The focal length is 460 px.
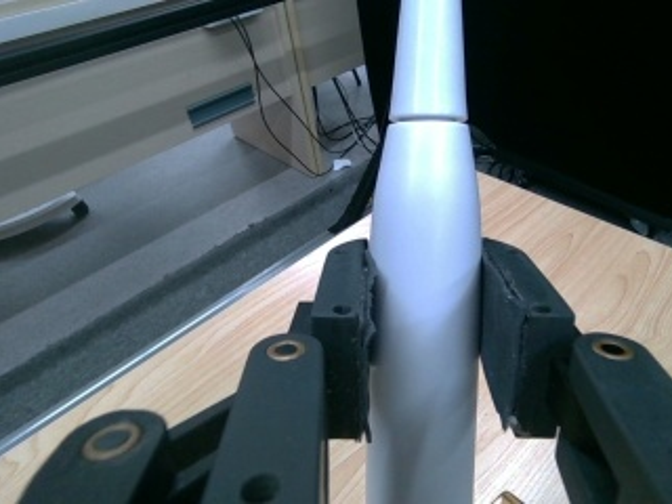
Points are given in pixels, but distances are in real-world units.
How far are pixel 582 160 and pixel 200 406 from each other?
672 mm

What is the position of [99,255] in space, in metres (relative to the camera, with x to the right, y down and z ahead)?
(-0.768, 0.010, 1.560)

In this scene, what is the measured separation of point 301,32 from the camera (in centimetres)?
142.0

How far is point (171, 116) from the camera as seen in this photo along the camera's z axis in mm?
1303

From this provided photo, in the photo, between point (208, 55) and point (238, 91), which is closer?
point (208, 55)

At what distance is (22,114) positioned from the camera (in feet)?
3.601

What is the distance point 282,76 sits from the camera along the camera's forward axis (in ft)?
4.795

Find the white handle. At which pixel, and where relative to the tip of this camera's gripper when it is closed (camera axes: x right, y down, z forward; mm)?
(425, 295), offset (-2, 1, -25)

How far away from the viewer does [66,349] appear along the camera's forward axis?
4.185 feet

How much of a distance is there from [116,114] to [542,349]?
1.341 metres

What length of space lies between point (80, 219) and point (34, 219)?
0.460 feet

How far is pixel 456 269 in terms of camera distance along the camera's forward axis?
0.088 metres

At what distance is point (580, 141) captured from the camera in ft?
2.281

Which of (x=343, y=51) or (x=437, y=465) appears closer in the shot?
(x=437, y=465)

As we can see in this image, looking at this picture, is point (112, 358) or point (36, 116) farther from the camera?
point (112, 358)

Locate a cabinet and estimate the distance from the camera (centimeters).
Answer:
(89, 137), 120.2 centimeters

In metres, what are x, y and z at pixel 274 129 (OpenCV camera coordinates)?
(-0.227, -0.459, 1.729)

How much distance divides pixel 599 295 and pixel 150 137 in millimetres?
1230

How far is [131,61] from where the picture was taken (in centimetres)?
118.2
